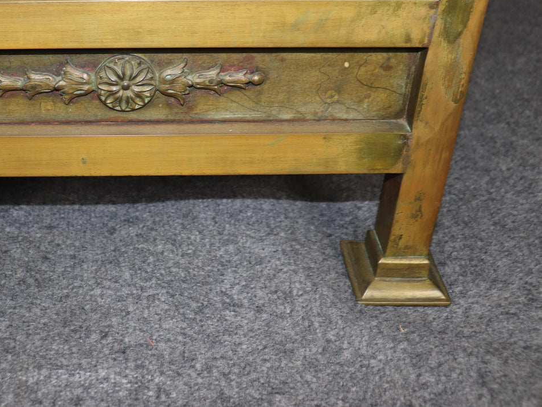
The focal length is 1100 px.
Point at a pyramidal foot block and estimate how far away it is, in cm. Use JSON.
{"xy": [391, 276], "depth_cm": 95.2}
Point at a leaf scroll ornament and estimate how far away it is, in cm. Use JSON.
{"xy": [123, 82], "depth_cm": 87.5}
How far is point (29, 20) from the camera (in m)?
0.84
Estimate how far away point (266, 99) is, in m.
0.89
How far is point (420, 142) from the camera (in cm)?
88.6
